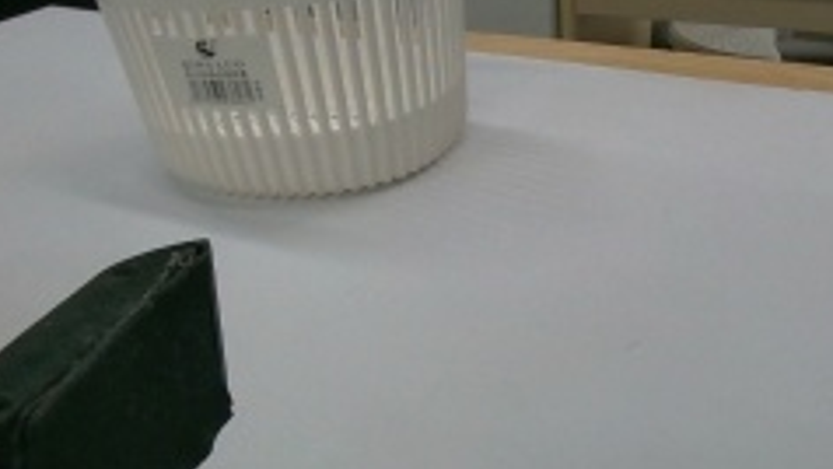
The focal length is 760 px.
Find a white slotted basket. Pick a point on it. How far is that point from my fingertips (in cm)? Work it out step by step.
Where the fingertips would meet: pixel (551, 267), depth ≈ 11.2 cm
White slotted basket: pixel (292, 68), depth ≈ 28.6 cm
Forward = object depth - fingertip depth = 28.6 - 11.2 = 17.4 cm
Right of the fingertips ≈ -8.4 cm
Down from the fingertips ≈ -6.5 cm
Distance = √(forward² + right² + down²) = √(17.4² + (-8.4)² + (-6.5)²) = 20.4 cm
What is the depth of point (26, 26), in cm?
60.1
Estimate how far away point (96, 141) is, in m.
0.39
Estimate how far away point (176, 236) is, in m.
0.30
